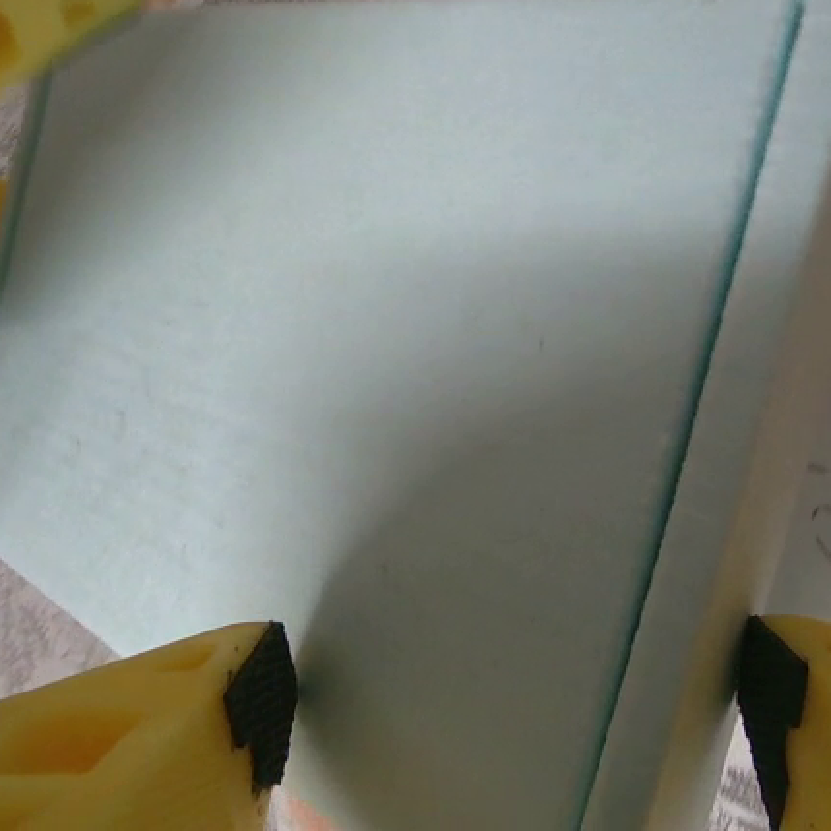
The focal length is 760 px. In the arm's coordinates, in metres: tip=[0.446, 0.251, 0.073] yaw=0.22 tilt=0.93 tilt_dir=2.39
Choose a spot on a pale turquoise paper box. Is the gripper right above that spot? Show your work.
Pale turquoise paper box: pixel (409, 322)
Going straight down, the gripper lands at: (516, 653)
Gap right in the image ≈ -0.003 m
Gap up in the image ≈ 0.040 m
Image right, in the arm's axes = (cos(yaw), sin(yaw)) = (cos(0.22), sin(0.22)) = (0.976, 0.218)
Image up, in the arm's axes = (-sin(yaw), cos(yaw)) = (-0.218, 0.976)
Move = gap right * image right + gap up * image up = -0.003 * (0.976, 0.218) + 0.040 * (-0.218, 0.976) = (-0.012, 0.038) m
Target = tip + move = (0.446, 0.251) + (-0.012, 0.038) = (0.434, 0.289) m
Length of the move = sqrt((-0.012)^2 + 0.038^2) = 0.040 m
Lined up (within 0.02 m)? 0.040 >= 0.02, so no
